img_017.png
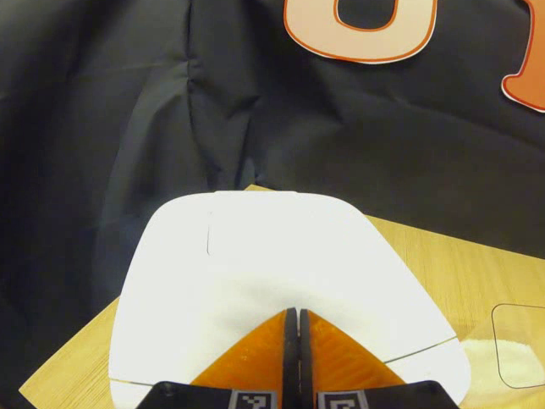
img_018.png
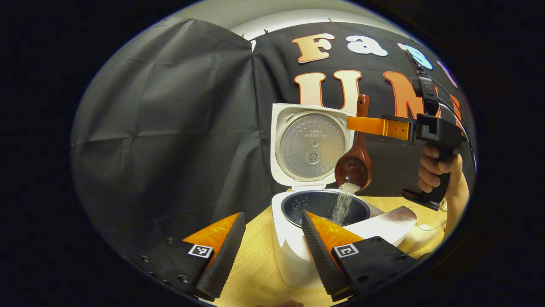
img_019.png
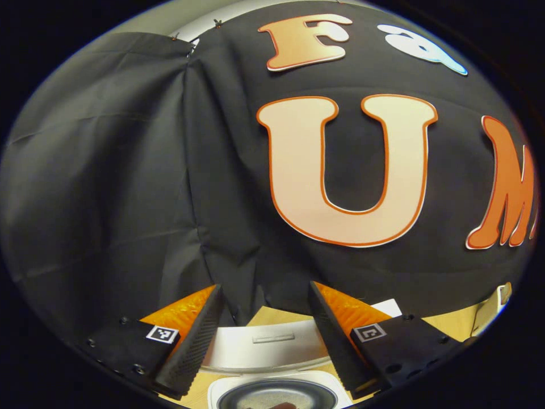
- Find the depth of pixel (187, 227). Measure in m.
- Roughly 0.465 m.
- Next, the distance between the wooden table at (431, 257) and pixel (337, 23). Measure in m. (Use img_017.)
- Roughly 0.564 m.
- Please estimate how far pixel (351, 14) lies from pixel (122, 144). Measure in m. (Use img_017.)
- Roughly 0.556 m.
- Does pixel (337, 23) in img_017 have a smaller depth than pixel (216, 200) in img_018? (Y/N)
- Y.
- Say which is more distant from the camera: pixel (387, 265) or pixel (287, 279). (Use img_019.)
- Pixel (287, 279).
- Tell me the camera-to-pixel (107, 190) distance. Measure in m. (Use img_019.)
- Roughly 0.302 m.
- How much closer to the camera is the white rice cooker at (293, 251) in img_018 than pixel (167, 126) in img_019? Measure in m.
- 0.324 m.
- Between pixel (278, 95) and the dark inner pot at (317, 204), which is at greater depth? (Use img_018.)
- Pixel (278, 95).
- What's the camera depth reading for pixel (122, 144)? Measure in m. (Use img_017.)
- Roughly 0.532 m.
